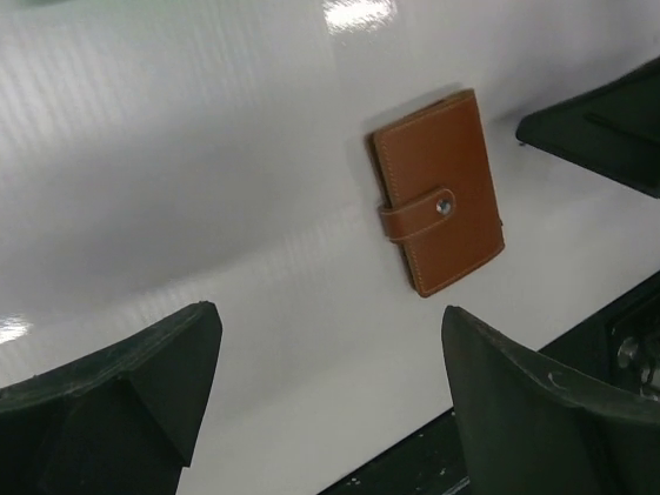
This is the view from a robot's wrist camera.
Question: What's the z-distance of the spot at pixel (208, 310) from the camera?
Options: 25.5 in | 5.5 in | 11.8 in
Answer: 5.5 in

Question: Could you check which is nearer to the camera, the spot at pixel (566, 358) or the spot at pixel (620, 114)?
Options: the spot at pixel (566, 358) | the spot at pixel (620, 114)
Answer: the spot at pixel (620, 114)

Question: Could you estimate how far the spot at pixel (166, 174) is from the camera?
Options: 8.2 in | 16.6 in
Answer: 8.2 in

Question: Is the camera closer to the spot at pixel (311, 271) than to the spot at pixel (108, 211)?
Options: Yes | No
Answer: No

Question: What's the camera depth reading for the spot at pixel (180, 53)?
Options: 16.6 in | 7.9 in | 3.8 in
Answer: 7.9 in

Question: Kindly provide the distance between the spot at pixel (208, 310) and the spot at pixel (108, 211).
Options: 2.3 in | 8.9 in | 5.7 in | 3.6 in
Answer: 3.6 in

